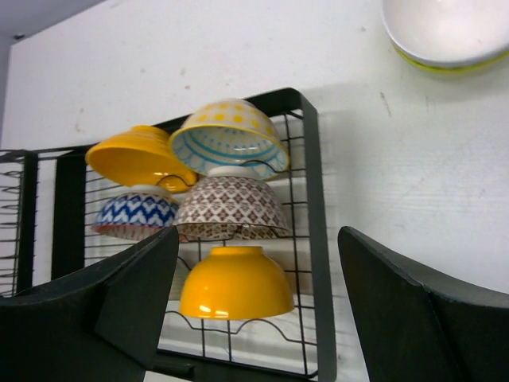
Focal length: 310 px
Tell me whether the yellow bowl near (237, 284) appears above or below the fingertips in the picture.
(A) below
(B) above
(A) below
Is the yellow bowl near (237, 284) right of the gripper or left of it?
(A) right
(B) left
(B) left
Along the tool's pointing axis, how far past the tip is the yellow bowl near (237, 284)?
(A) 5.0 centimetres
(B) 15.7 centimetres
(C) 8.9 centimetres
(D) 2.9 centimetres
(D) 2.9 centimetres
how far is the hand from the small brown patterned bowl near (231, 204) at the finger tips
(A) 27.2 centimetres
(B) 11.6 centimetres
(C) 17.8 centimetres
(B) 11.6 centimetres
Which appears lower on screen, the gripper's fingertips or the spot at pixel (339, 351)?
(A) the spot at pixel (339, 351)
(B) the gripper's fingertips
(A) the spot at pixel (339, 351)
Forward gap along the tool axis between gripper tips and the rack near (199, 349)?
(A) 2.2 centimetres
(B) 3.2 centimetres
(A) 2.2 centimetres
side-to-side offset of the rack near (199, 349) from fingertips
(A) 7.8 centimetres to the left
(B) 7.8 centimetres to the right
(A) 7.8 centimetres to the left
